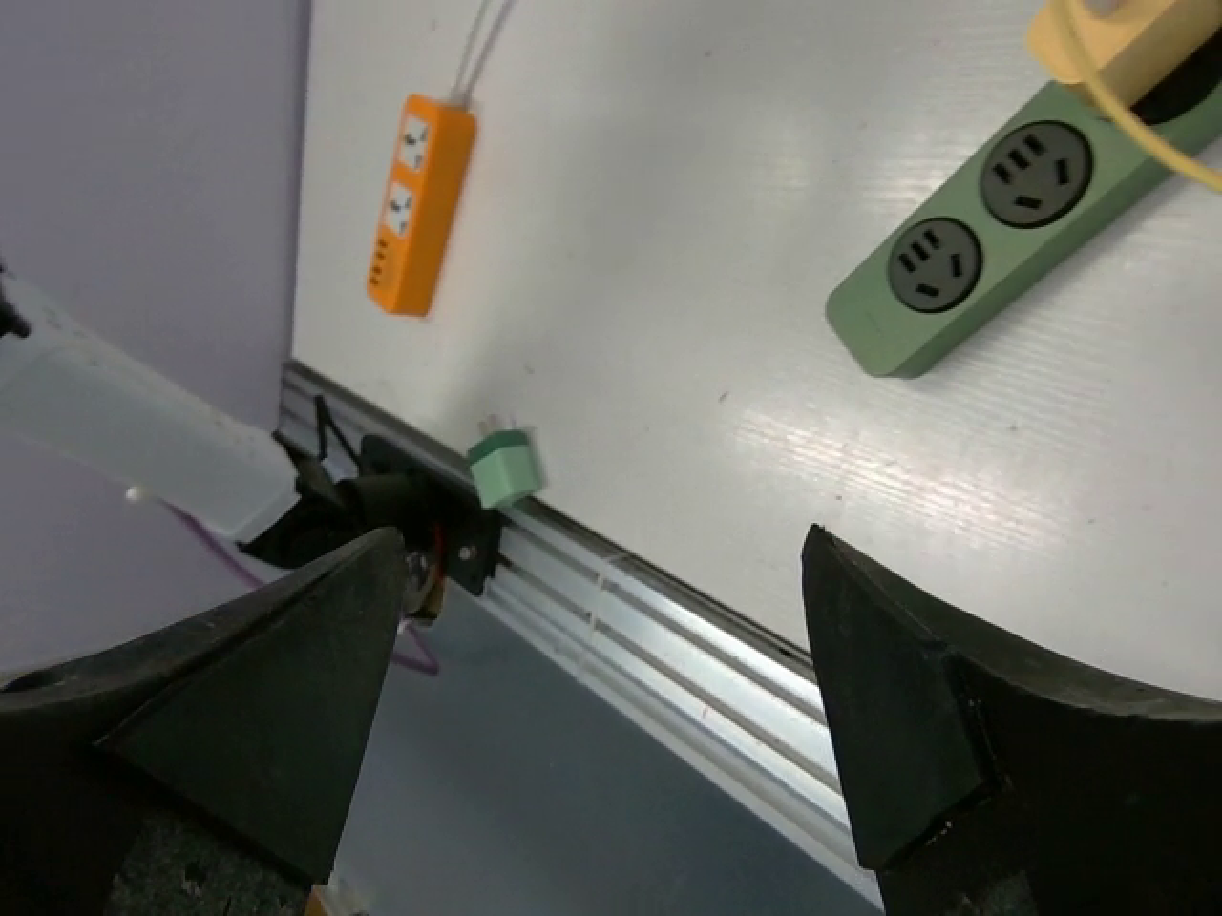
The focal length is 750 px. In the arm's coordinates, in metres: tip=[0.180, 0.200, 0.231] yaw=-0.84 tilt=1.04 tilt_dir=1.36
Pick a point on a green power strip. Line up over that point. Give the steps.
Green power strip: at (986, 262)
Where the gripper would land: (1007, 461)
Offset right in the image ~ -0.001 m
Offset up in the image ~ 0.077 m
Image right, in the arm's axes = (cos(yaw), sin(yaw)) = (cos(-0.84), sin(-0.84)) = (0.667, -0.745)
Image up, in the arm's axes = (-sin(yaw), cos(yaw)) = (0.745, 0.667)
Move = offset right * image right + offset up * image up = -0.001 * (0.667, -0.745) + 0.077 * (0.745, 0.667) = (0.057, 0.052) m
New position = tip + move = (0.180, 0.200) + (0.057, 0.052) = (0.237, 0.252) m
Distance to move = sqrt(0.057**2 + 0.052**2) = 0.077 m
Lined up before the move (within 0.02 m)? 0.077 >= 0.02, so no
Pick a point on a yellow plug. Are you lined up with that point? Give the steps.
Yellow plug: at (1138, 39)
Where the gripper would land: (1007, 461)
Offset right in the image ~ 0.053 m
Offset up in the image ~ 0.127 m
Image right, in the arm's axes = (cos(yaw), sin(yaw)) = (cos(-0.84), sin(-0.84)) = (0.667, -0.745)
Image up, in the arm's axes = (-sin(yaw), cos(yaw)) = (0.745, 0.667)
Move = offset right * image right + offset up * image up = 0.053 * (0.667, -0.745) + 0.127 * (0.745, 0.667) = (0.130, 0.045) m
New position = tip + move = (0.180, 0.200) + (0.130, 0.045) = (0.310, 0.245) m
Distance to move = sqrt(0.130**2 + 0.045**2) = 0.138 m
Lined up (within 0.02 m)? 0.138 >= 0.02, so no
